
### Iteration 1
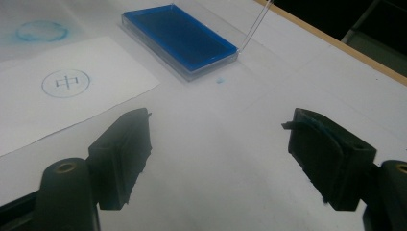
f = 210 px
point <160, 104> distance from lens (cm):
20.2
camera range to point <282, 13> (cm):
48.7
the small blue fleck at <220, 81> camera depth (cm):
24.5

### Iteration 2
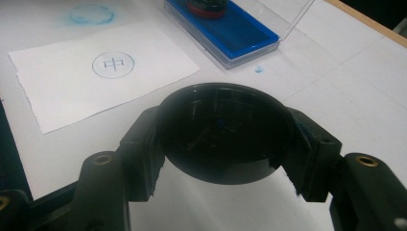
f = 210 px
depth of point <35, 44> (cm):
20.7
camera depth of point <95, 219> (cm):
4.8
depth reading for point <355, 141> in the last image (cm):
20.0
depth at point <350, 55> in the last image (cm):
29.2
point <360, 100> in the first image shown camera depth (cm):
28.1
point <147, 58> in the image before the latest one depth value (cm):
24.5
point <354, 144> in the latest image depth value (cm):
19.8
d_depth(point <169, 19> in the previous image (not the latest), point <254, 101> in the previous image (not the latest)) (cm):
5.1
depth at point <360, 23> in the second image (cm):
35.9
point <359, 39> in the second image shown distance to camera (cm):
32.6
